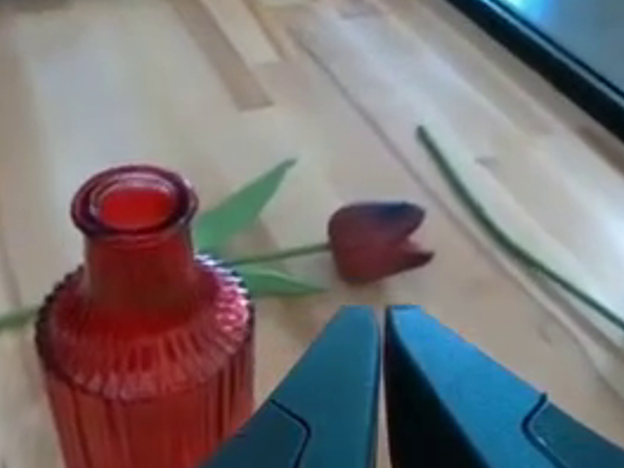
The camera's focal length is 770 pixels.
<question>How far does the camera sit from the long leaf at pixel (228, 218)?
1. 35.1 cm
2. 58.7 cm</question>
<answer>1. 35.1 cm</answer>
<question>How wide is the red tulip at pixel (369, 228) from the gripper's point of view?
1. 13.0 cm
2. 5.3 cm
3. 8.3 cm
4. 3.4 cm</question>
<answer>4. 3.4 cm</answer>
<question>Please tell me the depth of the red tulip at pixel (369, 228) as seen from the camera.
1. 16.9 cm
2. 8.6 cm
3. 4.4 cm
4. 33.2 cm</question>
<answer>4. 33.2 cm</answer>
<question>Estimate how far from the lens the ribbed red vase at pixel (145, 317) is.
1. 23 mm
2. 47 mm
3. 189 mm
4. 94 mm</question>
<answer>3. 189 mm</answer>
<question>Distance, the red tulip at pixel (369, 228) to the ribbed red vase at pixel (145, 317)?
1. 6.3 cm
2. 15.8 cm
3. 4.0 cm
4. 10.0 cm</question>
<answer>2. 15.8 cm</answer>
